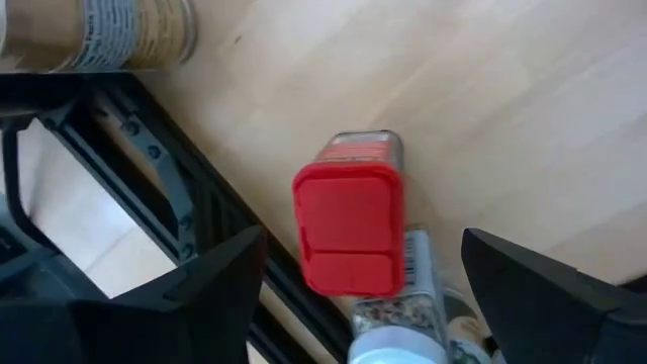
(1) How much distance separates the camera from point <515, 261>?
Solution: Maybe 3.1 inches.
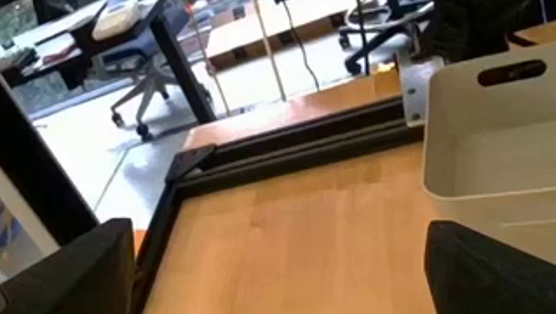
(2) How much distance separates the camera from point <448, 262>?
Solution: Maybe 3.9 inches.
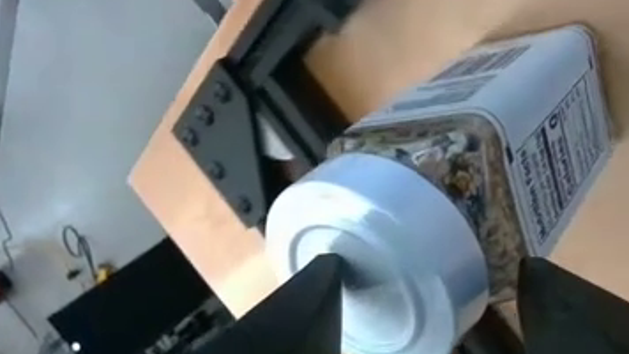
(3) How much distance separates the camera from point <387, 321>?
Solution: Maybe 4.1 inches.
